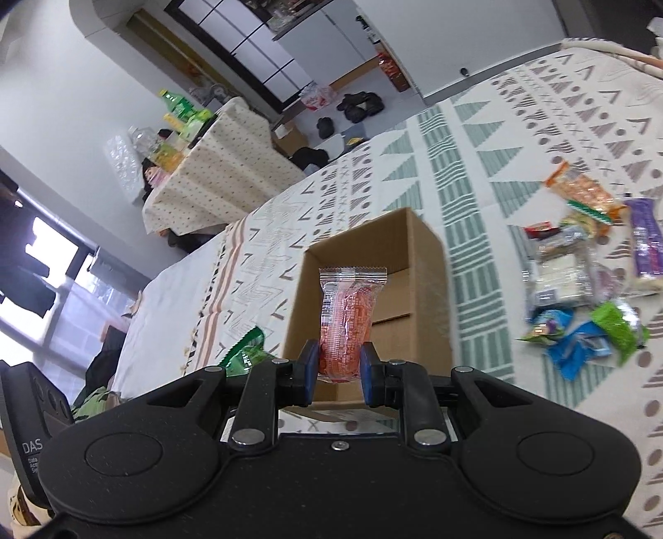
How far does the spot at (361, 57) lie from the point of view of this shot (metres)? Leave out the unit.

2.17

Find the distance between the spot at (542, 252) and the camera. I need it in metres. Leave out the unit.

0.25

What distance is the spot at (84, 271) from the camera at (metres)? Leave out the unit.

2.14

Guess how far the spot at (368, 261) is from the lens. I need it in metres. Leave out the unit.

0.39

The spot at (112, 168) is how far from the camera (metres)? Leave out the unit.

1.43

Along the viewing direction, how far away is the spot at (385, 42) (metres)? Leave out the unit.

1.21

Can you tell how far the spot at (423, 45) is from the camera (metres)? Leave out the unit.

1.16

how far the spot at (84, 271) from the spot at (368, 261)
I need it in metres. Leave out the unit.

2.97

